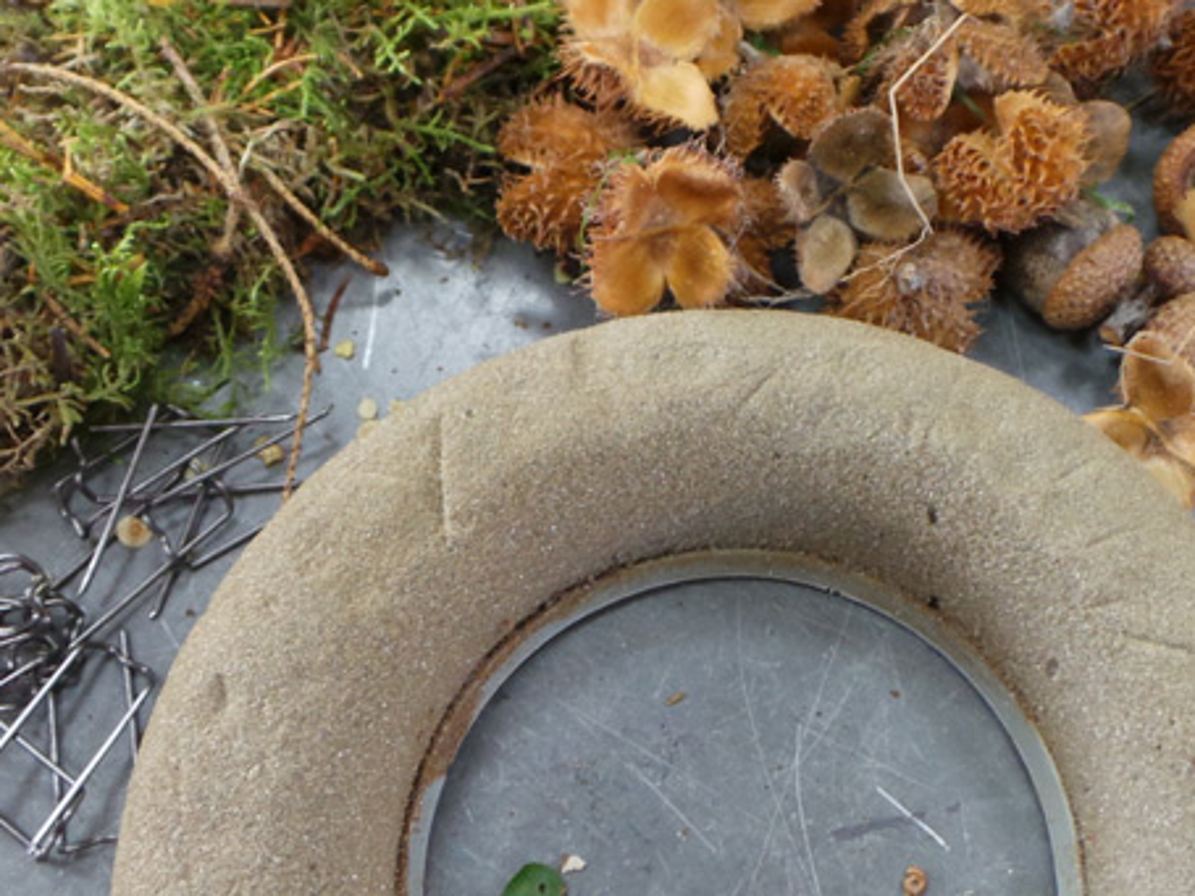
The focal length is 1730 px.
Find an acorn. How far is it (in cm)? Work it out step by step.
Position in the image: (1075, 266)
Opposite edges: (1015, 292), (1141, 237)
Span in the image = √((1141 − 1015)² + (292 − 237)²) = 137 px
True span ≈ 2.7 cm
Depth = focal length × true span ÷ span in the image = 1730 × 2.7 ÷ 137 = 34.1 cm
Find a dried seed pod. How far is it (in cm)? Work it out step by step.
Position in the image: (923, 287)
Opposite edges: (833, 298), (994, 277)
Span in the image = √((994 − 833)² + (298 − 277)²) = 162 px
True span ≈ 3.1 cm
Depth = focal length × true span ÷ span in the image = 1730 × 3.1 ÷ 162 = 33.1 cm
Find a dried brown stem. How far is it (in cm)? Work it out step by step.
Position in the image: (266, 235)
Opposite edges: (166, 40), (292, 492)
Span in the image = √((292 − 166)² + (492 − 40)²) = 469 px
True span ≈ 9.2 cm
Depth = focal length × true span ÷ span in the image = 1730 × 9.2 ÷ 469 = 33.9 cm
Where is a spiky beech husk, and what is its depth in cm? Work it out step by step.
Position in the image: (665, 232)
Opposite edges: (608, 313), (718, 158)
Span in the image = √((718 − 608)² + (313 − 158)²) = 190 px
True span ≈ 3.6 cm
Depth = focal length × true span ÷ span in the image = 1730 × 3.6 ÷ 190 = 32.8 cm
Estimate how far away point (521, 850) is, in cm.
32.1
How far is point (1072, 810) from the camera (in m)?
0.308
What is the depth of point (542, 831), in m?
0.322
